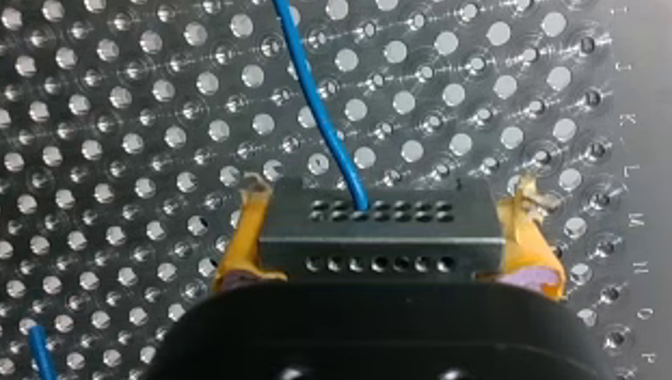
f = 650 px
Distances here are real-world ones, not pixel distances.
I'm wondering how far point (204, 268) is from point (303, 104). Approximately 9.1 cm.
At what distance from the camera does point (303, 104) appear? 26.9 cm, roughly.
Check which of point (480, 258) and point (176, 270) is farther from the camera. I think point (176, 270).
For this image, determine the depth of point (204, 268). Its depth is about 30.0 cm.
